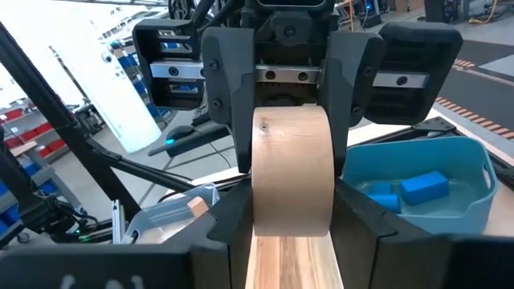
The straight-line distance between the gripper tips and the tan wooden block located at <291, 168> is 15 millimeters.
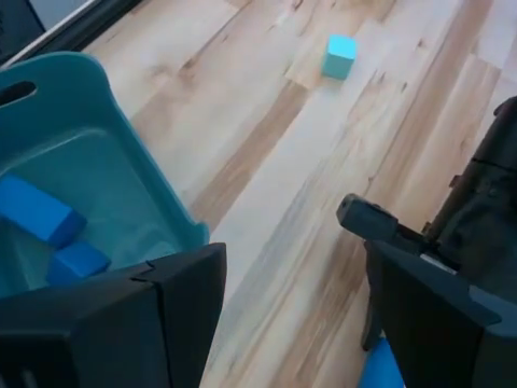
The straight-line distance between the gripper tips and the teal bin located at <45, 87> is 264 millimeters.
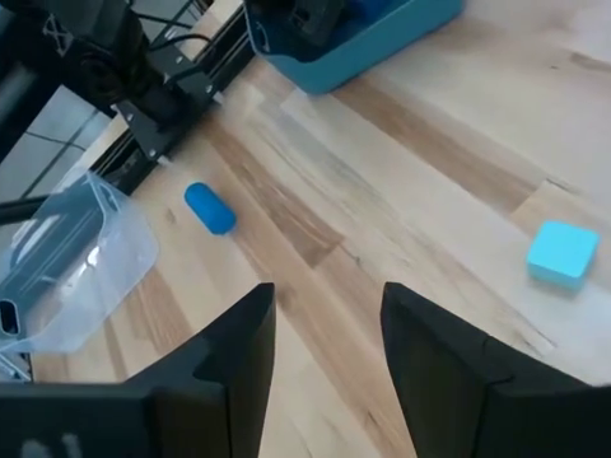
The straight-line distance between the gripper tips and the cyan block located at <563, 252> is 197 millimeters.
